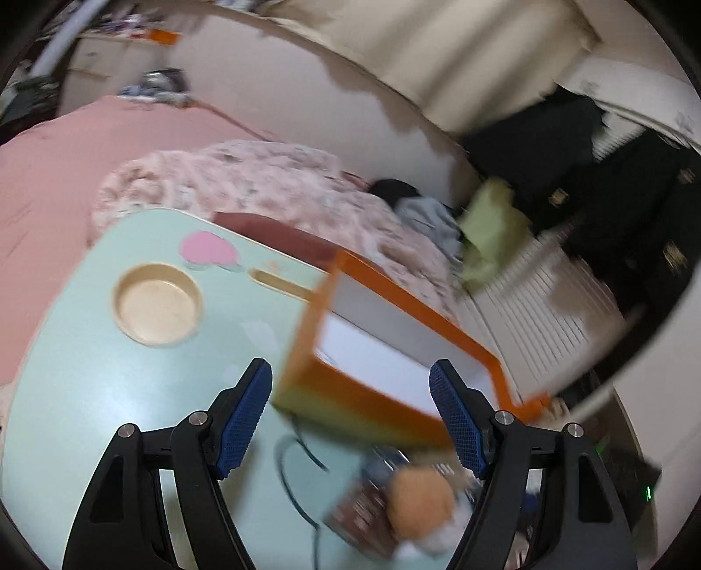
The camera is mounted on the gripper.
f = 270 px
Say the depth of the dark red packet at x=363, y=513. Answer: Around 0.129 metres
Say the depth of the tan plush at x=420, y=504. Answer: Around 0.123 metres
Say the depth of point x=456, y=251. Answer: Around 1.199 metres
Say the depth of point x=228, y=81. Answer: Around 0.925 metres
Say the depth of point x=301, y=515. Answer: Around 0.123 metres
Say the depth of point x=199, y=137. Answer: Around 0.760 metres
